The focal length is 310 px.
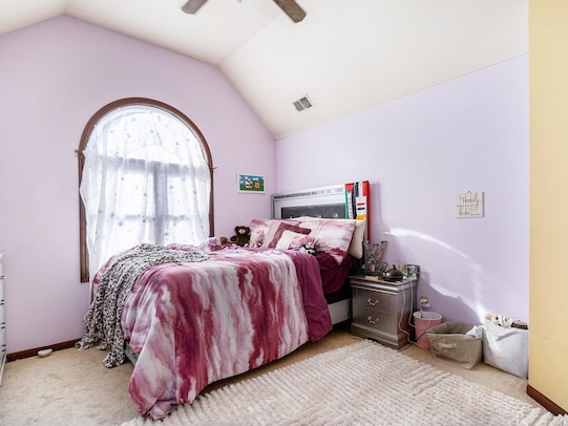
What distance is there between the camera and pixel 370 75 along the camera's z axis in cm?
298

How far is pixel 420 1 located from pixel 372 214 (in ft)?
6.07

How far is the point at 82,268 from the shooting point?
2977 millimetres

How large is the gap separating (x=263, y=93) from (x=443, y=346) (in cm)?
334

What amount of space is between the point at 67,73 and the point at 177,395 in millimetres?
2963

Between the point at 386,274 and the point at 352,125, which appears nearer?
the point at 386,274

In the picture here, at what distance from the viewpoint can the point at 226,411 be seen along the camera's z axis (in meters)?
1.73

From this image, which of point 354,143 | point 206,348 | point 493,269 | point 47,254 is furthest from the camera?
point 354,143

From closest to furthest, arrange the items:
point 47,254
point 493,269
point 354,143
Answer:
point 493,269
point 47,254
point 354,143

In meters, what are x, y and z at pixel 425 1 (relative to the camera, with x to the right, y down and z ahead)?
(1.05, -1.57, 2.27)

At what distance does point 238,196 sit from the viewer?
161 inches

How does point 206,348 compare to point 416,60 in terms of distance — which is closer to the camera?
point 206,348

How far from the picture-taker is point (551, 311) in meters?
1.63

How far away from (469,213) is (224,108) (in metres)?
3.05

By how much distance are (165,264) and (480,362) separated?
2352 mm

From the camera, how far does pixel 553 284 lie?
1615 millimetres

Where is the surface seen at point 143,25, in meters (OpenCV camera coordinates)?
(-1.40, -1.87, 3.14)

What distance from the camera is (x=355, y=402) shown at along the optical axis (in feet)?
5.85

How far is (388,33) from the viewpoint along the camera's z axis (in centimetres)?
258

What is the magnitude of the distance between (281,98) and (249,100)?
56 cm

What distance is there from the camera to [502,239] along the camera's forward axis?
7.51 ft

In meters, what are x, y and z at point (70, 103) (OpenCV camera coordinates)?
(-1.99, -1.03, 2.97)

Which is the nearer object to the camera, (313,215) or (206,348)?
(206,348)
